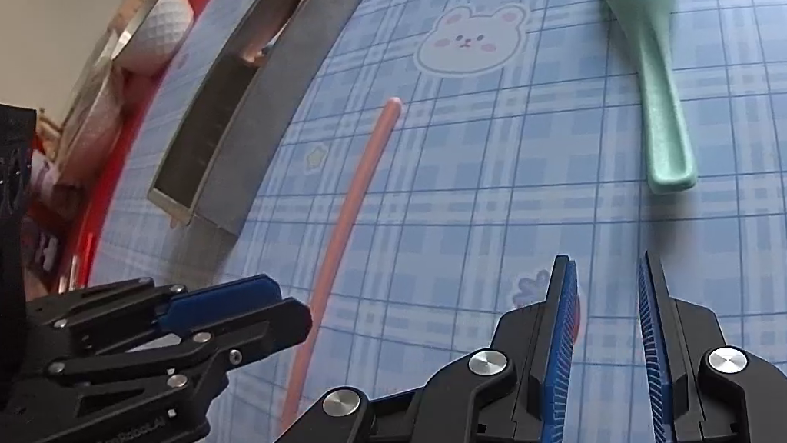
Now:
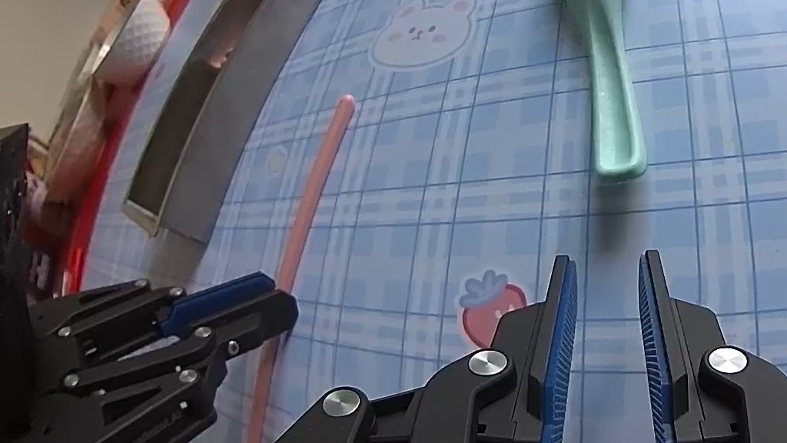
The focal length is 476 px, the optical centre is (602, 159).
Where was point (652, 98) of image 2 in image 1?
[698, 115]
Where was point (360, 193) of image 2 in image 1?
[409, 193]
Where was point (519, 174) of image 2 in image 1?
[572, 181]
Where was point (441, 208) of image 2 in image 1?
[494, 210]
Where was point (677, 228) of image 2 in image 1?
[722, 235]
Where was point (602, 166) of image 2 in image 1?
[657, 176]
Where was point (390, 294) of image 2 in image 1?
[440, 290]
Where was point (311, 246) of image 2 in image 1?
[355, 242]
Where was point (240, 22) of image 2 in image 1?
[274, 18]
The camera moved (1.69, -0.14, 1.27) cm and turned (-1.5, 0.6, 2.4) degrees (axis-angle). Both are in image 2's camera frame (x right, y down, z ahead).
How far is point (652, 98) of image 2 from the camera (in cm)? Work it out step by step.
In image 1: (698, 115)
Lens distortion: small
With the camera's turn undone = (698, 115) rotated by (1.5, -0.6, -2.4) degrees = (691, 99)
Disparity in x = 691 - 652 = 39 px
Pixels from centre = 691 - 602 = 89 px
Depth = (focal length * move right - pixels from centre * move ahead) / disparity = (476 * 1.69 - 89 * 1.27) / 39 = (804.44 - 113.03) / 39 = 691.41 / 39 = 17.7 cm
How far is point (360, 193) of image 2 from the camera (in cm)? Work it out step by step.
In image 1: (409, 193)
Lens distortion: too large to triangulate
Depth by eye ~ 18.7 cm
